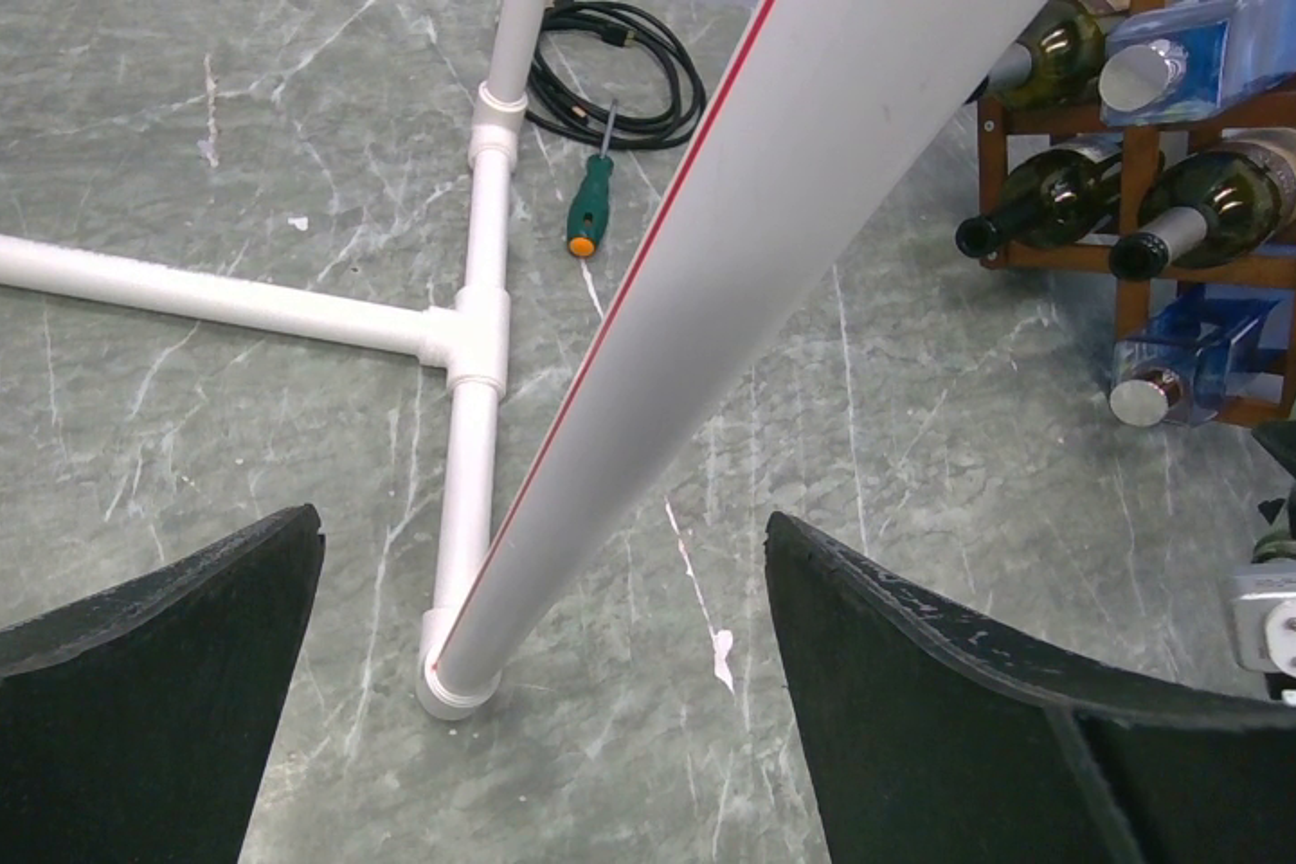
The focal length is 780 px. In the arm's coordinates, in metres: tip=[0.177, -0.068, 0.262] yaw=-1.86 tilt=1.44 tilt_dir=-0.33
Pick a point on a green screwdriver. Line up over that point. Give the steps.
Green screwdriver: pixel (593, 198)
Going straight down, the gripper lands at: (401, 747)
Offset right in the image: about 0.084 m
Offset up in the image: about 0.353 m
Image right, in the arm's axes = (cos(yaw), sin(yaw)) = (cos(-1.86), sin(-1.86)) = (-0.285, -0.958)
Image up, in the arm's axes = (-sin(yaw), cos(yaw)) = (0.958, -0.285)
Move = offset right * image right + offset up * image up = 0.084 * (-0.285, -0.958) + 0.353 * (0.958, -0.285) = (0.314, -0.181) m
Goal = tip + move = (0.177, -0.068) + (0.314, -0.181) = (0.491, -0.249) m
Length of the move = sqrt(0.314^2 + (-0.181)^2) = 0.362 m
Lined up already (within 0.02 m)? 0.362 >= 0.02, so no
